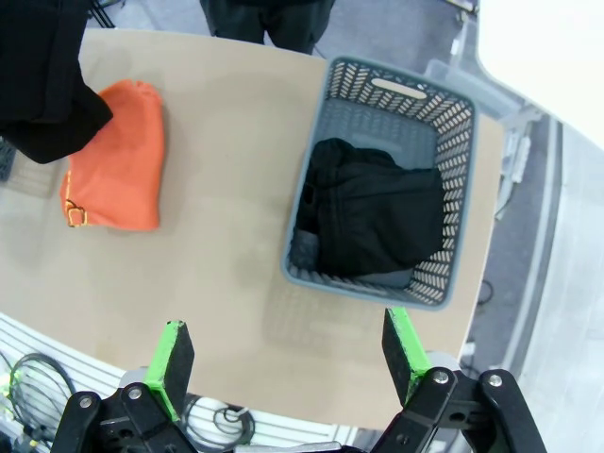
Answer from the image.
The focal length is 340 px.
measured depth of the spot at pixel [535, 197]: 149.2 centimeters.
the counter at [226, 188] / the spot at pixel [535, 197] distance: 165.5 centimeters.
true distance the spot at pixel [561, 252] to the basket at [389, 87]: 150.6 centimeters.
